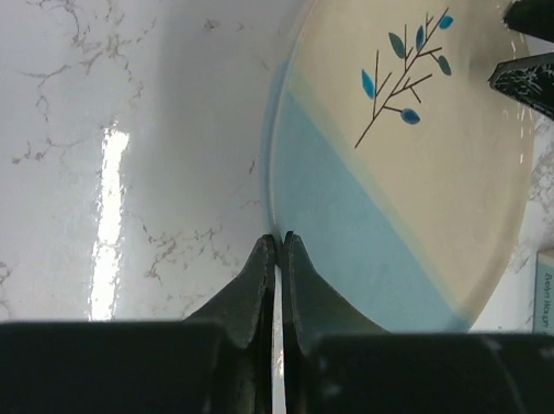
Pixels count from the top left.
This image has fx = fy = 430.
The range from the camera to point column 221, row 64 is 21.8 cm.
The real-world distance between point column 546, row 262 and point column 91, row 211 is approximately 28.9 cm.
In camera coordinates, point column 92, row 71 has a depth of 20.4 cm.
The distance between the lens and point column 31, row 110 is 20.0 cm.
